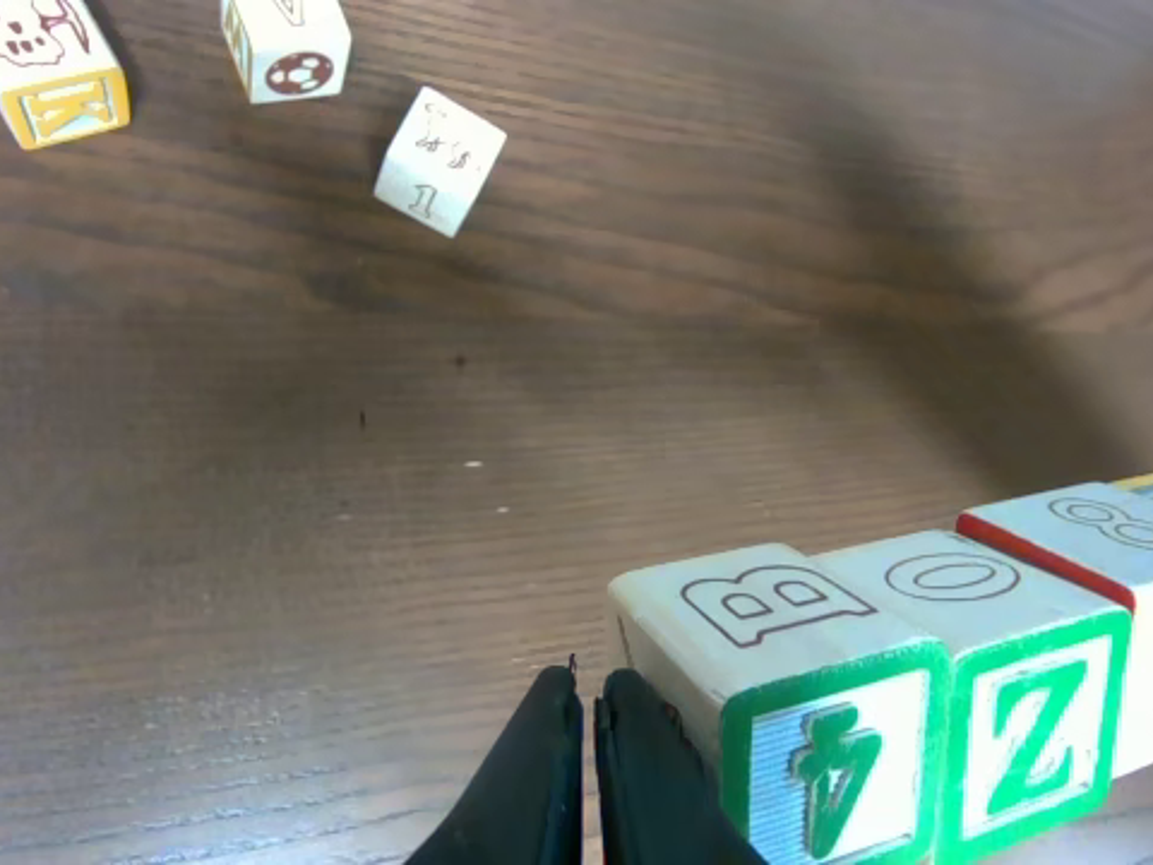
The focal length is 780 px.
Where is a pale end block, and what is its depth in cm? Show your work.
Pixel: (805, 681)
Opposite edges: (675, 707), (944, 701)
Span in pixels = √((944 - 675)² + (707 - 701)²) = 269 px
True span ≈ 3.0 cm
Depth = focal length × true span / span in pixels = 780 × 3.0 / 269 = 8.7 cm
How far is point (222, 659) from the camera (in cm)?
21.6
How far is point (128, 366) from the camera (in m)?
0.222
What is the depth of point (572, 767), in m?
0.073
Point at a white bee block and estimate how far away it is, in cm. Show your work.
Pixel: (447, 145)
Opposite edges: (408, 215), (467, 111)
Span in pixels = √((467 - 408)² + (215 - 111)²) = 120 px
True span ≈ 3.9 cm
Depth = focal length × true span / span in pixels = 780 × 3.9 / 120 = 25.4 cm
